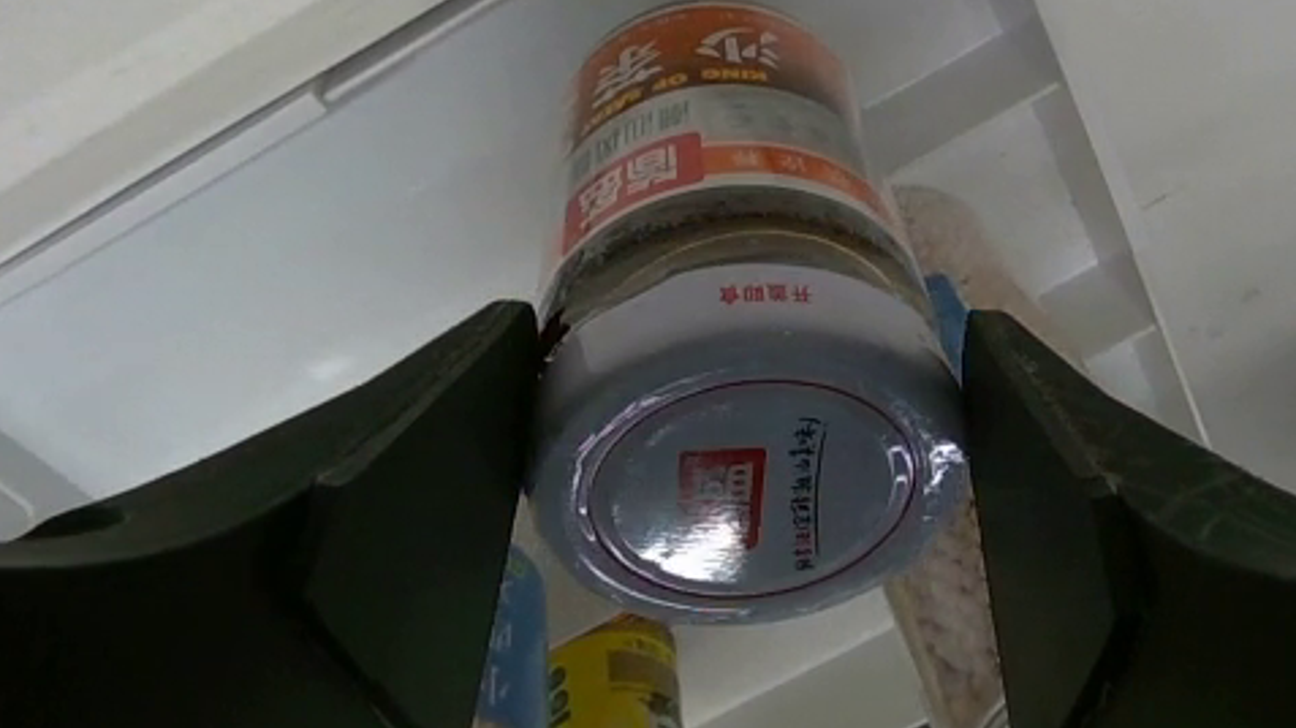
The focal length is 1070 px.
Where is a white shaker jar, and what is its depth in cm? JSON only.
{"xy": [732, 338], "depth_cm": 12.8}
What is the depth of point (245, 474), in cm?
8.6
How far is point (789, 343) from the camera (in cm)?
12.8
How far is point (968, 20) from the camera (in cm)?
25.7
